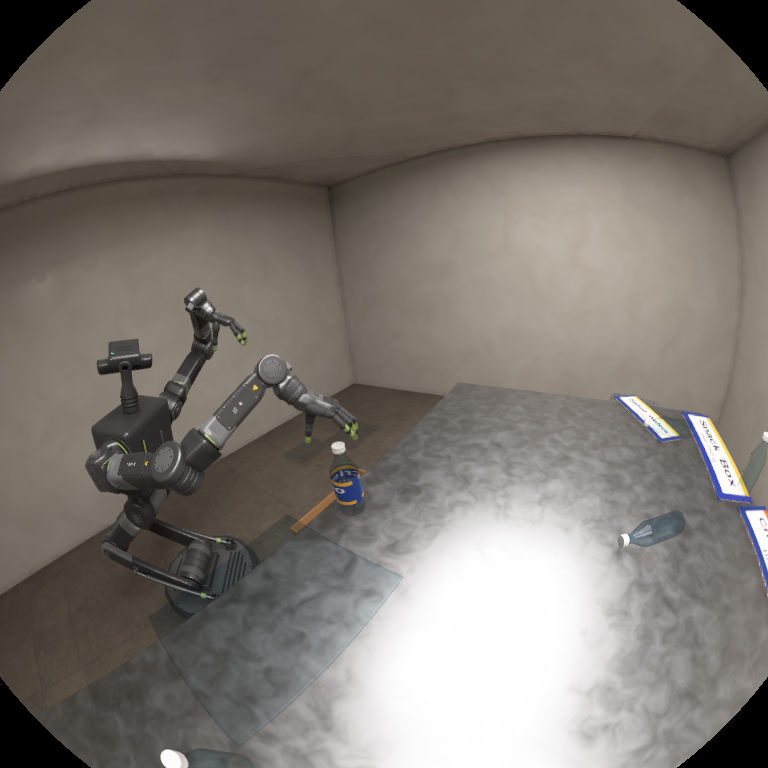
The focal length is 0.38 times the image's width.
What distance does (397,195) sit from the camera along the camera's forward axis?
2.543 m

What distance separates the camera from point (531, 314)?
2299 mm

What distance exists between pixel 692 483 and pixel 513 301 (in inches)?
84.21

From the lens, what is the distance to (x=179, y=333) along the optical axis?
190.6 centimetres

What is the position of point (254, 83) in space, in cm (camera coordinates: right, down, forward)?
(-68.3, -158.5, 82.8)

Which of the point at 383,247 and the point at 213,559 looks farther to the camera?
the point at 383,247

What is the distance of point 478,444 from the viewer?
3.153 ft

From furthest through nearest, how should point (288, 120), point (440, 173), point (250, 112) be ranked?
point (440, 173), point (288, 120), point (250, 112)

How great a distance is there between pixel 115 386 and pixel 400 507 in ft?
7.133

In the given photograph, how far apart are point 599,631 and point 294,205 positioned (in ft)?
11.764

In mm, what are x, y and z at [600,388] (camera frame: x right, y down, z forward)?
(1956, 41, 2127)

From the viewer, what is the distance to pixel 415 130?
169.9cm

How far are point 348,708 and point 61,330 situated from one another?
2460 millimetres

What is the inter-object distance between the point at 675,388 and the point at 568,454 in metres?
2.165

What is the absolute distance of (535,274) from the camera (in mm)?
2148

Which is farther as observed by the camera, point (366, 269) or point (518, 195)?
point (366, 269)

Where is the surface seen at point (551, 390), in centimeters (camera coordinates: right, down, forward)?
(156.9, 6.1, 242.0)

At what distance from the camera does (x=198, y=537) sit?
1.030m

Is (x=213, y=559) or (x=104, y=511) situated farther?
(x=104, y=511)

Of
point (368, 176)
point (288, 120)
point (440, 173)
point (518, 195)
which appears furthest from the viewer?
point (368, 176)

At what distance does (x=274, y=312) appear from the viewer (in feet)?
8.769

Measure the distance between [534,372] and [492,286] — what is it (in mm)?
883

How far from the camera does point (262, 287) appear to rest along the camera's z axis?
2.510m
